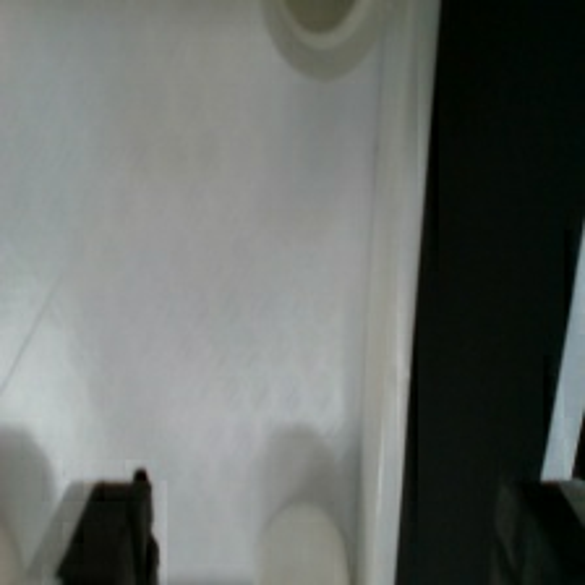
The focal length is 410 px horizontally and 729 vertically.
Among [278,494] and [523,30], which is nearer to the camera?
[523,30]

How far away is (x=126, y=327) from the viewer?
0.131 meters

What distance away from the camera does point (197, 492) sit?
14.3 cm

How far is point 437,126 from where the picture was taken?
0.122 metres

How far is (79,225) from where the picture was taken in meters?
0.124

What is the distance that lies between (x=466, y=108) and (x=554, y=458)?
8.0 centimetres

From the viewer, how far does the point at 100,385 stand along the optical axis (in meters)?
0.134

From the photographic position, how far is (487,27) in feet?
0.383

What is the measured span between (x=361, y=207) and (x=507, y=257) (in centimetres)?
4.8

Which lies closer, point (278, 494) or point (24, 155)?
point (24, 155)

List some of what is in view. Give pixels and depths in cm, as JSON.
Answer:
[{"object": "round socket", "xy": [309, 510], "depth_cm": 14.1}, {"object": "panel", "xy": [184, 262], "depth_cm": 12.7}]

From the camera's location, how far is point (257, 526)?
14.6 centimetres

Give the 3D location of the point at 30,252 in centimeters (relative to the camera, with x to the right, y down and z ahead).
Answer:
(-8.1, -0.6, 12.5)

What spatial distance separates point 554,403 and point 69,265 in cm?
16.1

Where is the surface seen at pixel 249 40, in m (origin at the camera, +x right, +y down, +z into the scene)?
(-0.013, -0.039, 0.115)

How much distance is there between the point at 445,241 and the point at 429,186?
11 mm

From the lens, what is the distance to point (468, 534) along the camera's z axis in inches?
5.93
